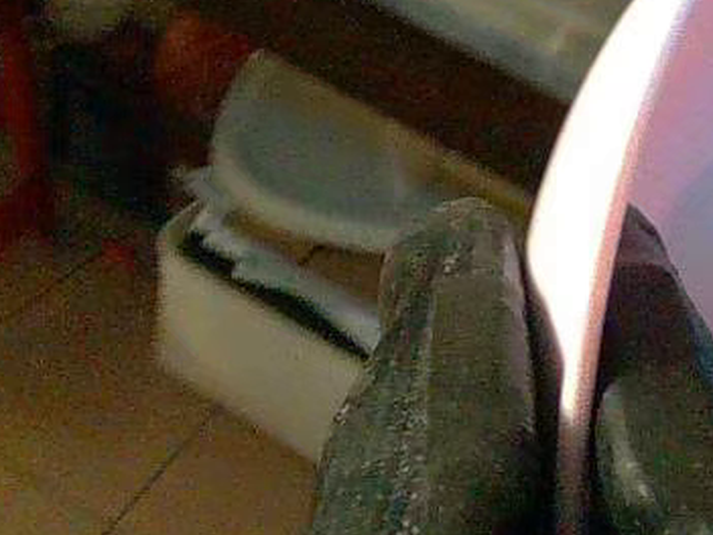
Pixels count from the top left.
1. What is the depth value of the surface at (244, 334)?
91.0cm
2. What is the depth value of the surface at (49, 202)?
105.5cm
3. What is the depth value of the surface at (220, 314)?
91.2cm
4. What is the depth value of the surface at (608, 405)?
6.3cm
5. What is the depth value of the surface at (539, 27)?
40.6cm
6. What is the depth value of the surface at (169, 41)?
106.2cm
